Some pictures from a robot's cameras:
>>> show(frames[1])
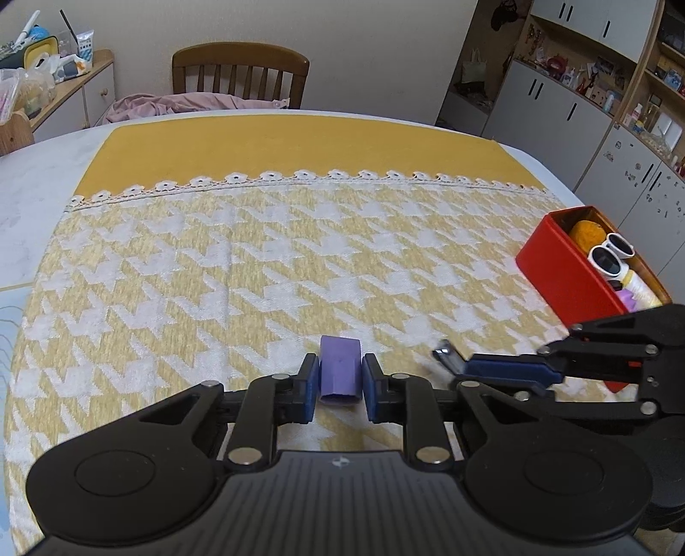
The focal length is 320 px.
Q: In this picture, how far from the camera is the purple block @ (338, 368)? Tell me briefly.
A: 15.0 centimetres, roughly.
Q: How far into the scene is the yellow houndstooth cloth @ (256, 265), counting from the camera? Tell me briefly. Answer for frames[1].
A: The camera is 22.6 centimetres from the yellow houndstooth cloth @ (256, 265).
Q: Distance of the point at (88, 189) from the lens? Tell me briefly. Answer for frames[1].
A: Somewhere near 24.5 centimetres.
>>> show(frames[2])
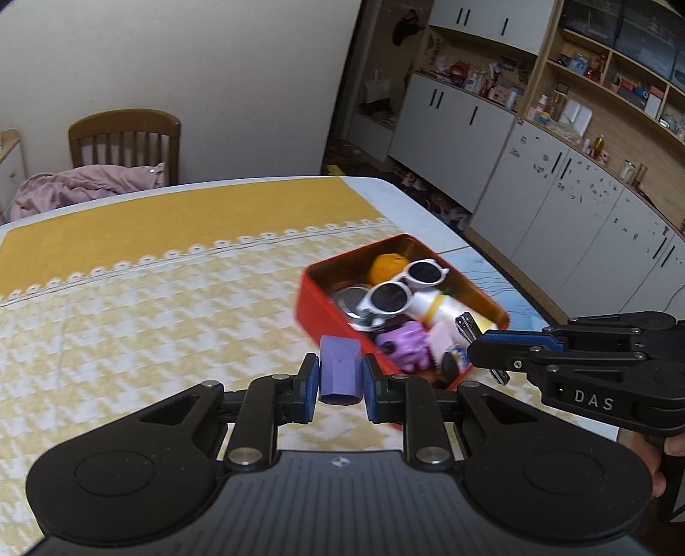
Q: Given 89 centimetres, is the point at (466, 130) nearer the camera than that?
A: no
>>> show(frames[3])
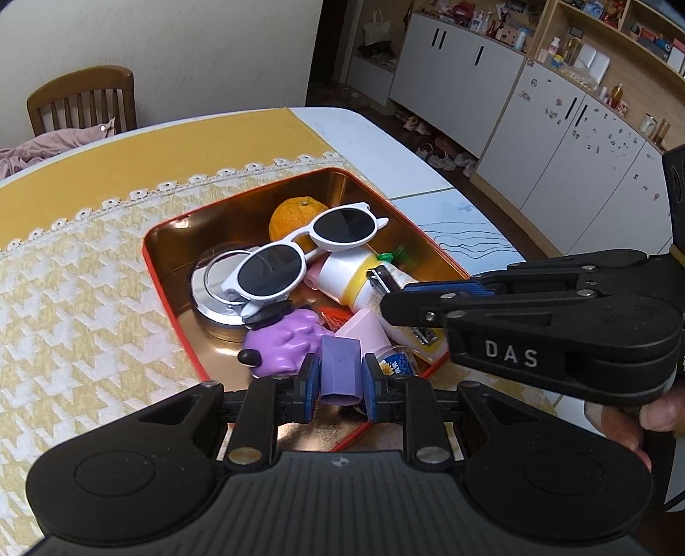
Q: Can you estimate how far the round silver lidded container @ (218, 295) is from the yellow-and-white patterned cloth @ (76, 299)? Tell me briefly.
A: It comes to 14.7 centimetres.
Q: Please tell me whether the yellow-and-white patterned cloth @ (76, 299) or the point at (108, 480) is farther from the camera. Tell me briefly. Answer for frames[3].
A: The yellow-and-white patterned cloth @ (76, 299), it's more distant.
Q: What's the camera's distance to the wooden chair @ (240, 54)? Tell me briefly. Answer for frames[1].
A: Estimated at 75.4 centimetres.
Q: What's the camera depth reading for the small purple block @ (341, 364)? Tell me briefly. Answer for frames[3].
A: Estimated at 14.5 centimetres.
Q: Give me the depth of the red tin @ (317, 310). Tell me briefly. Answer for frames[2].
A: 31.1 centimetres.
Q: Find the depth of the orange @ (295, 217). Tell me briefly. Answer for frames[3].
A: The camera is 23.0 centimetres from the orange @ (295, 217).
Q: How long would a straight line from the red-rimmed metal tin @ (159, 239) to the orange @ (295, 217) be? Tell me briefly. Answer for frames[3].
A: The distance is about 10.1 centimetres.
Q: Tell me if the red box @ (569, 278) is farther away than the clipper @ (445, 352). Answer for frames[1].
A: yes
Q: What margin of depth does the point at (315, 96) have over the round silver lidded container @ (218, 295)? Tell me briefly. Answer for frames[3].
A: Just about 216.1 centimetres.
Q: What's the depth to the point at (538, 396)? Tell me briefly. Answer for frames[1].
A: Roughly 12.0 centimetres.
